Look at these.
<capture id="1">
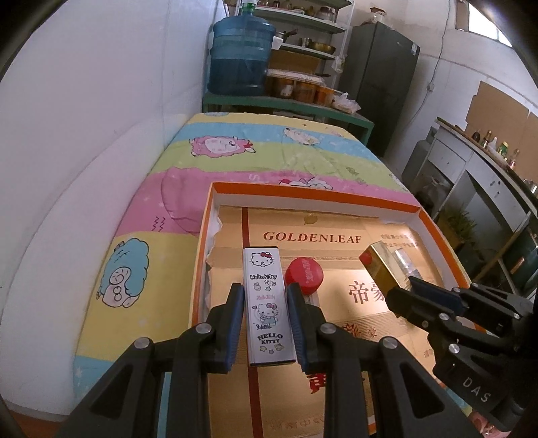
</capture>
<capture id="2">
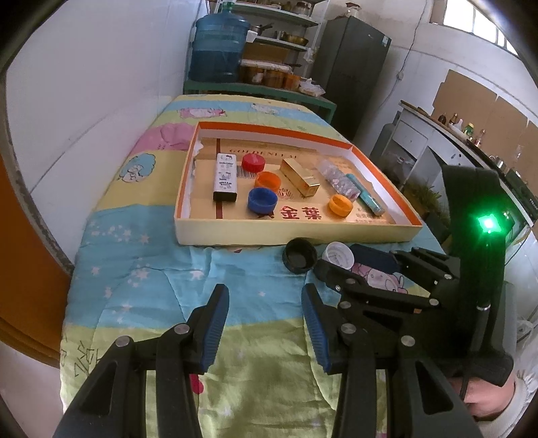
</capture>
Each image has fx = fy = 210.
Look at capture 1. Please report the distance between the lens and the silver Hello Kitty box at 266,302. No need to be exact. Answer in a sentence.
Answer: The depth of the silver Hello Kitty box at 266,302 is 12 centimetres.
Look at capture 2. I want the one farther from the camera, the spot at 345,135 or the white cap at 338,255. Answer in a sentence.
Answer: When the spot at 345,135 and the white cap at 338,255 are compared by camera distance, the farther is the spot at 345,135.
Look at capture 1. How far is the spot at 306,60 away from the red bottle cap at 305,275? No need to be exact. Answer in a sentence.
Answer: In the real scene, the spot at 306,60 and the red bottle cap at 305,275 are separated by 105 centimetres, point to point.
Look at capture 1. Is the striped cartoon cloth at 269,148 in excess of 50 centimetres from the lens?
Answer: No
